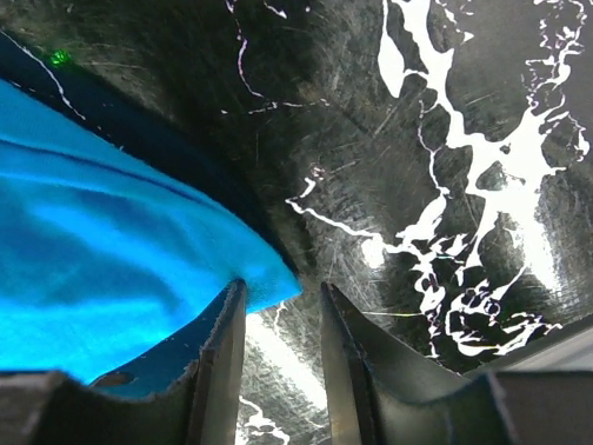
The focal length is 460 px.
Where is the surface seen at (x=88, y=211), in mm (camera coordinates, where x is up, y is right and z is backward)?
(3, -55, -121)

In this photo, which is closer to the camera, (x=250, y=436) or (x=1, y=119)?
(x=1, y=119)

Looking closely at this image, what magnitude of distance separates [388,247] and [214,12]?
9.0cm

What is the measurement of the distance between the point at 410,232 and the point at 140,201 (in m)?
0.085

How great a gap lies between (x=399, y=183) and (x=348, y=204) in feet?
0.055

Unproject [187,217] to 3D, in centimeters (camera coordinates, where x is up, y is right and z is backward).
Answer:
(0.1, -3.1, -12.9)

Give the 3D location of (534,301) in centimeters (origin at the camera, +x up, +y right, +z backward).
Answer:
(-3.2, 9.5, -18.3)

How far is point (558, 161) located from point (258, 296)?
4.16 inches

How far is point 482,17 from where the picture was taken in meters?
0.119

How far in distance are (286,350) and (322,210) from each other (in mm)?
61

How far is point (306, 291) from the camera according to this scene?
15.9 centimetres

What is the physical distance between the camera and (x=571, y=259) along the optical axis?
0.571 feet

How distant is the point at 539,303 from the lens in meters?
0.184

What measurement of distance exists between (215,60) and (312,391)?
13.5 cm

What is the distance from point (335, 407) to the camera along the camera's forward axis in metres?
0.105

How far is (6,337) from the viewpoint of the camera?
134 millimetres

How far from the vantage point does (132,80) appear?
11.2cm

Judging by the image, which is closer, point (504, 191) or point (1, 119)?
point (1, 119)

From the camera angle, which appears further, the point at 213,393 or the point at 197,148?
the point at 197,148

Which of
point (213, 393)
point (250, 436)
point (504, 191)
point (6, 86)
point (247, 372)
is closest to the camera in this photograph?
point (213, 393)

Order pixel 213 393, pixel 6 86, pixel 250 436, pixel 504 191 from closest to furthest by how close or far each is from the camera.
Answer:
pixel 213 393
pixel 6 86
pixel 504 191
pixel 250 436

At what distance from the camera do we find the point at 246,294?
14.5 centimetres

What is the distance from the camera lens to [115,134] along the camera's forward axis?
0.388ft
